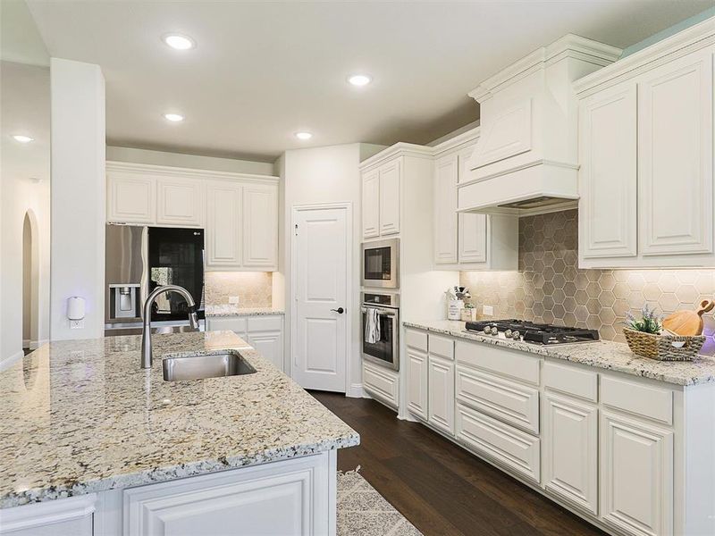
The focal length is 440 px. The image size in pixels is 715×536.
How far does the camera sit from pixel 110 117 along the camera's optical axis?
13.3 ft

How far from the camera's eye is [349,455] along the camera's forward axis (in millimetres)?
3225

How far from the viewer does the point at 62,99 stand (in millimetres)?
2918

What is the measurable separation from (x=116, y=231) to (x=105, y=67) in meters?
1.55

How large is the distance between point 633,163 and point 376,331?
2546mm

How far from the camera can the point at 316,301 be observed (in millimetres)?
4824

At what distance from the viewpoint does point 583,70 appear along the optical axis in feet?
8.82

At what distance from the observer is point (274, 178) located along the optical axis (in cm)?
524

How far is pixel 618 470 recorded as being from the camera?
2082mm

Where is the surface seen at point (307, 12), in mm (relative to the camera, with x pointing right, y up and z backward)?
(-276, 1396, -2430)

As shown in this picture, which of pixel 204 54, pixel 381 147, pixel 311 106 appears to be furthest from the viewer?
pixel 381 147

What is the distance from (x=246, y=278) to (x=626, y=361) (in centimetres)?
421

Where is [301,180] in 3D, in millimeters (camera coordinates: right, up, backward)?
(-625, 985, -4969)

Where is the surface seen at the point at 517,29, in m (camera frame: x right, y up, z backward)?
(0.93, 1.37, -2.56)

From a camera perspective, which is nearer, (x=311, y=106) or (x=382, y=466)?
(x=382, y=466)

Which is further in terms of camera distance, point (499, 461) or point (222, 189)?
point (222, 189)

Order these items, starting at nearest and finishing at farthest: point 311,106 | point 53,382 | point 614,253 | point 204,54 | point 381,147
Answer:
point 53,382, point 614,253, point 204,54, point 311,106, point 381,147

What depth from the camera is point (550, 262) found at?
322 cm

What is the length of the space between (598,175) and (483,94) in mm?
1088

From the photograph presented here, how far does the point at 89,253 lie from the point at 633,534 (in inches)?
134

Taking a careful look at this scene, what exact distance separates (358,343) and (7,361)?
14.9 ft

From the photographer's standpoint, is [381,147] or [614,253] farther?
[381,147]

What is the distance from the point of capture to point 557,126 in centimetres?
264
